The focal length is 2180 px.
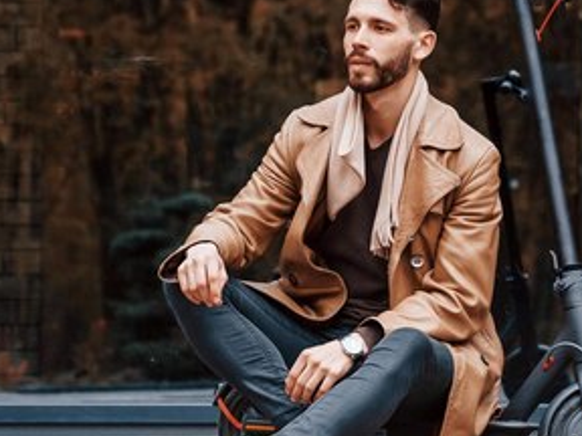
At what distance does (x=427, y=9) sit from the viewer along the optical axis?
6.18 metres

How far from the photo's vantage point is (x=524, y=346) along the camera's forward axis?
6624mm

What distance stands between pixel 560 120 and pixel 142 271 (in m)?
1.98

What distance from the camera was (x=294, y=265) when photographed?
622 cm

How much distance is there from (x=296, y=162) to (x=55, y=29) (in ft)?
12.2

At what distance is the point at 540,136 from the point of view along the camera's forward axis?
6371 millimetres

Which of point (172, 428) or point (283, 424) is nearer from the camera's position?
point (283, 424)

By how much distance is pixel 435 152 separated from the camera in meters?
6.15

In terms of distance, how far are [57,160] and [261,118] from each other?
0.93m

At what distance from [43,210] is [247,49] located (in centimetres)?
115

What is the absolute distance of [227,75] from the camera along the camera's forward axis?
972 cm

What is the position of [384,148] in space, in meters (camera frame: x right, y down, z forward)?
(0.27, -0.20, 6.25)

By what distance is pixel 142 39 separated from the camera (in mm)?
9735

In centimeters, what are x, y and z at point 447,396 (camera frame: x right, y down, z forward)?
(43, 49, 599)

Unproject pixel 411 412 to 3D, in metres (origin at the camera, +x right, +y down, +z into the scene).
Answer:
(0.33, 0.54, 6.02)

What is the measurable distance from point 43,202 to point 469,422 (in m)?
4.06

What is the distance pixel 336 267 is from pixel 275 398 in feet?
1.80

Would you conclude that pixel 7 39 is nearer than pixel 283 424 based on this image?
No

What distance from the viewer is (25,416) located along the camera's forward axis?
28.6 ft

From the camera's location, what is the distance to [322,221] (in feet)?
20.5
